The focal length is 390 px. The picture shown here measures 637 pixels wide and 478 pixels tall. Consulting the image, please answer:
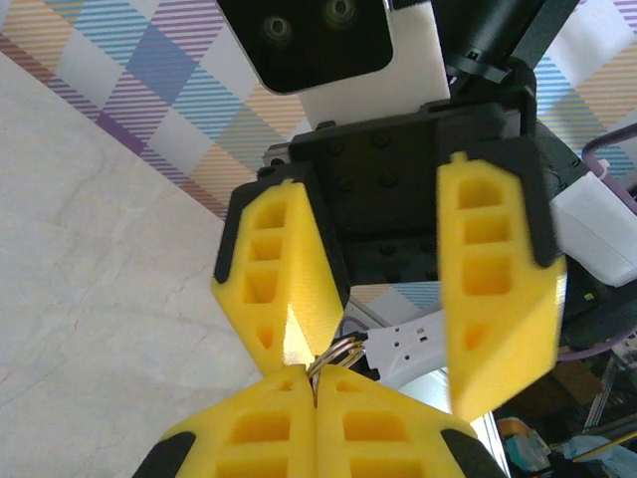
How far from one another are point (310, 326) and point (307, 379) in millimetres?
29

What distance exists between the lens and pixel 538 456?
244.1 centimetres

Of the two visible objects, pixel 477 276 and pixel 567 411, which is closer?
pixel 477 276

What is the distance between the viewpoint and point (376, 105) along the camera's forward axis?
0.136 metres

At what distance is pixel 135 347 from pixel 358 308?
472mm

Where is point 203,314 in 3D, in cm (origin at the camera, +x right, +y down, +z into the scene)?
(-14.5, 9.8, 51.9)

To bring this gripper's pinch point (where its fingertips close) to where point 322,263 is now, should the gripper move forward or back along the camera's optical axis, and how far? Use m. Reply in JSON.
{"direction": "forward", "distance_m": 0.037}

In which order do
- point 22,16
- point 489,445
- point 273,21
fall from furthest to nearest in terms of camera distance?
point 489,445 > point 22,16 > point 273,21

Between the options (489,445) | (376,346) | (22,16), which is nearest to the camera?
(376,346)

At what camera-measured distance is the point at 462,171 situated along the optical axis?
104mm

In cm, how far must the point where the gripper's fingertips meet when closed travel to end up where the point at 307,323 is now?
2.0

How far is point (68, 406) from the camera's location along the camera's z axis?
0.350 metres

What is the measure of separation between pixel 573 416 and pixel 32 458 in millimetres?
3904

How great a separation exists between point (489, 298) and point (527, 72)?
0.503 ft

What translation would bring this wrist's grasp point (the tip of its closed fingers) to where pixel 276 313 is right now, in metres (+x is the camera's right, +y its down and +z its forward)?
(-0.010, -0.017, 0.006)

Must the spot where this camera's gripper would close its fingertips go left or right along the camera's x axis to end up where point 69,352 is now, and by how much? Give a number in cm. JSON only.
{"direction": "left", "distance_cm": 23.9}

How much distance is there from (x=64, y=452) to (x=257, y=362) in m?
0.338

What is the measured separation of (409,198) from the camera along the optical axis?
14.0cm

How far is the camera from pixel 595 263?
1.046 feet

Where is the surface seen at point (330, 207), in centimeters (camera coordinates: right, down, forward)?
(0.7, -1.3, 15.0)

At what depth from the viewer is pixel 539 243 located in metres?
0.087

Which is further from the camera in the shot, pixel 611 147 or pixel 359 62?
pixel 611 147

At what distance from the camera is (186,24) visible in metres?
0.577

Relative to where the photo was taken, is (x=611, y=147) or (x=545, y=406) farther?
(x=545, y=406)

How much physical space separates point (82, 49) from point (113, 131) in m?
0.132

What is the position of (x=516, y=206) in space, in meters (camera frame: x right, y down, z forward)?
(0.049, -0.008, 0.093)

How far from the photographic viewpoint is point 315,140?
0.134 m
